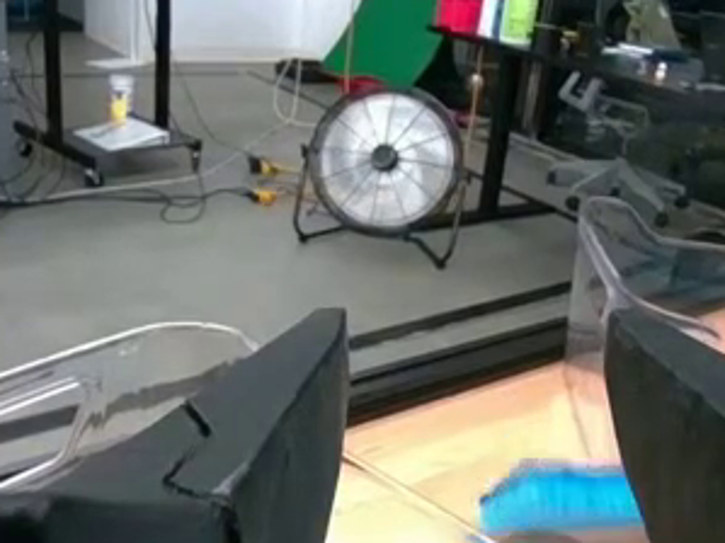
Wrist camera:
**Question:** Does the spot at pixel [595, 107] sit beyond the 1.4 meters mark from the camera? Yes or no?
**Answer:** Yes

**Question:** Which would the camera see as farther away: the spot at pixel [389, 216] or the spot at pixel [510, 226]? Answer in a sentence.
**Answer:** The spot at pixel [510, 226] is the more distant one.

**Question:** closer one? the spot at pixel [209, 214] / the spot at pixel [323, 275]
Answer in a sentence.
**Answer:** The nearer one is the spot at pixel [323, 275].

**Question:** Given the spot at pixel [76, 279] and the spot at pixel [107, 471], return the one farther from the camera. Tell me briefly.
**Answer:** The spot at pixel [76, 279], by depth.

